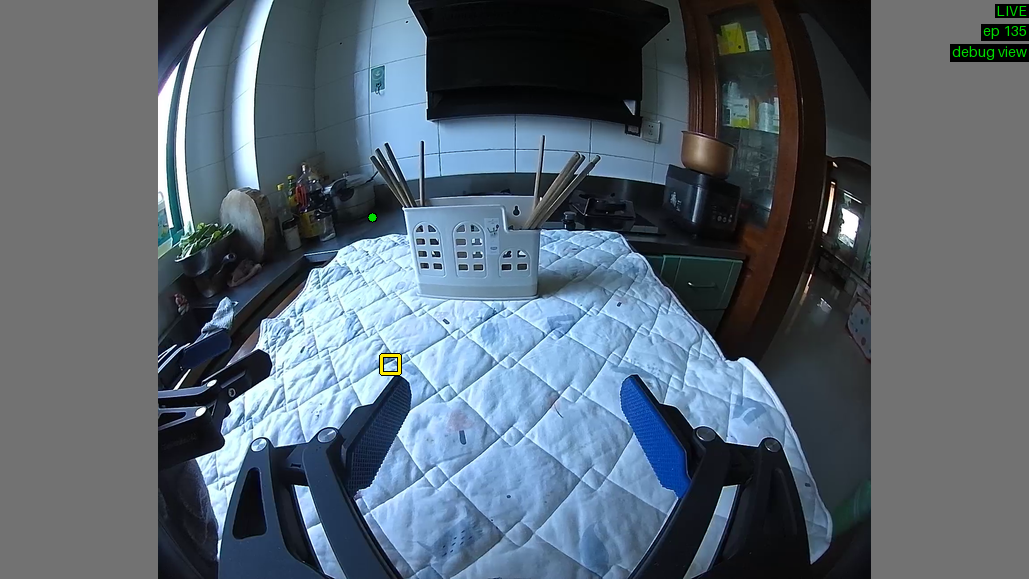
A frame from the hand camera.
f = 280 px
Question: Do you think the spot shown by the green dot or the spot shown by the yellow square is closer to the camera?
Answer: spot shown by the yellow square

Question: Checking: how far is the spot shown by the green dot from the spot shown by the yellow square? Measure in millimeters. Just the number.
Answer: 941

